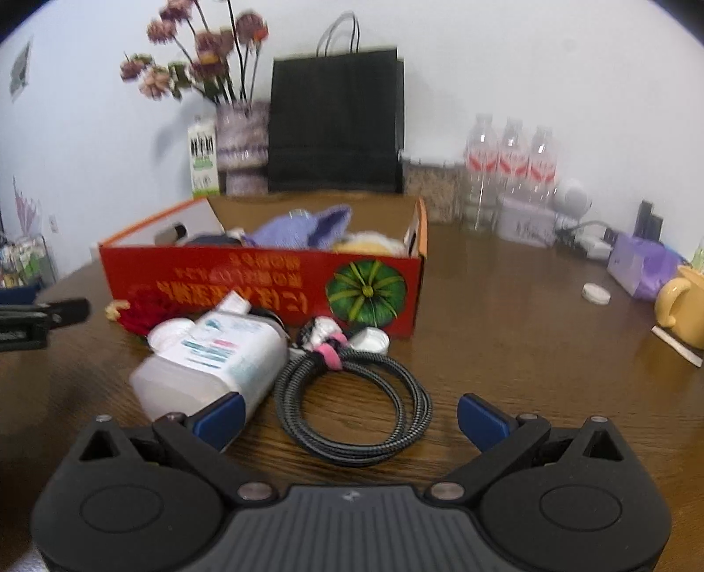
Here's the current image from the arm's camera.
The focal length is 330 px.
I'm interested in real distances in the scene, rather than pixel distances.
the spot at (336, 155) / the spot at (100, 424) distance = 58.6 centimetres
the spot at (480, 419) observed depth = 11.0 centimetres
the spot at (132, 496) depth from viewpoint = 4.5 centimetres
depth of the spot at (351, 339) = 23.7 centimetres
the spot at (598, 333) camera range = 26.8 centimetres
